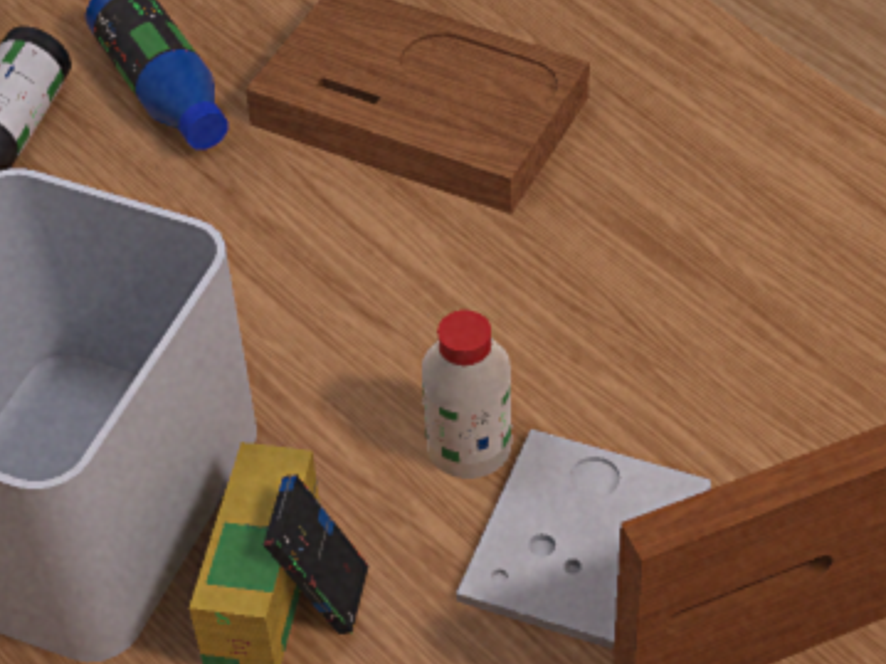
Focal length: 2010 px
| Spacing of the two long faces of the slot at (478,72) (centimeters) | 5 cm |
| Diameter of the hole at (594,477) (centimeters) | 3 cm |
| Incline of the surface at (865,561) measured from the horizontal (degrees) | 90 degrees |
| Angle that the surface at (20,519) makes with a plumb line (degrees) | 0 degrees |
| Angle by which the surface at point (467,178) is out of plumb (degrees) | 1 degree |
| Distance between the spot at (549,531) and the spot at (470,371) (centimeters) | 11 cm |
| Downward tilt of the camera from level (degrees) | 50 degrees |
